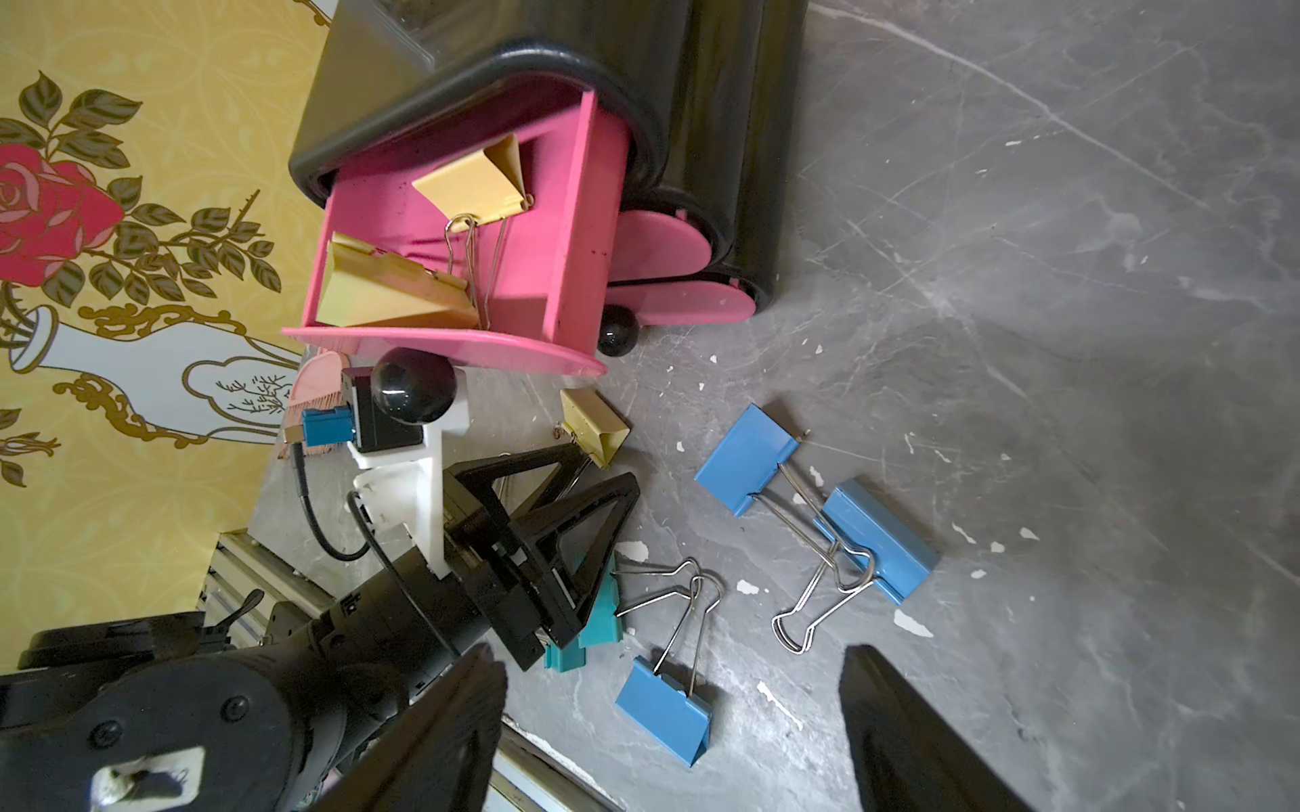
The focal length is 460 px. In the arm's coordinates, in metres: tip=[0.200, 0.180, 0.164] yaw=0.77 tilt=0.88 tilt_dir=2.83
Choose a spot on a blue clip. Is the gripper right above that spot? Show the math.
Blue clip: pixel (755, 446)
Spot straight below the gripper: (826, 603)
Offset right in the image ~ -0.026 m
Offset up in the image ~ 0.074 m
Image right, in the arm's axes = (cos(yaw), sin(yaw)) = (cos(0.77), sin(0.77)) = (0.718, 0.696)
Image up, in the arm's axes = (-sin(yaw), cos(yaw)) = (-0.696, 0.718)
Move = offset right * image right + offset up * image up = -0.026 * (0.718, 0.696) + 0.074 * (-0.696, 0.718) = (-0.070, 0.035) m
Goal = tip + move = (0.200, 0.180) + (-0.070, 0.035) = (0.130, 0.215) m
Length of the move = sqrt((-0.070)**2 + 0.035**2) = 0.078 m
Lined up (within 0.02 m)? 0.078 >= 0.02, so no
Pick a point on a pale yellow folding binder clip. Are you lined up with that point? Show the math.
Pale yellow folding binder clip: pixel (476, 187)
Spot straight below the gripper: (826, 603)
Offset right in the image ~ -0.091 m
Offset up in the image ~ 0.153 m
Image right, in the arm's axes = (cos(yaw), sin(yaw)) = (cos(0.77), sin(0.77)) = (0.718, 0.696)
Image up, in the arm's axes = (-sin(yaw), cos(yaw)) = (-0.696, 0.718)
Move = offset right * image right + offset up * image up = -0.091 * (0.718, 0.696) + 0.153 * (-0.696, 0.718) = (-0.172, 0.047) m
Goal = tip + move = (0.200, 0.180) + (-0.172, 0.047) = (0.028, 0.227) m
Length of the move = sqrt((-0.172)**2 + 0.047**2) = 0.178 m
Lined up (within 0.02 m)? 0.178 >= 0.02, so no
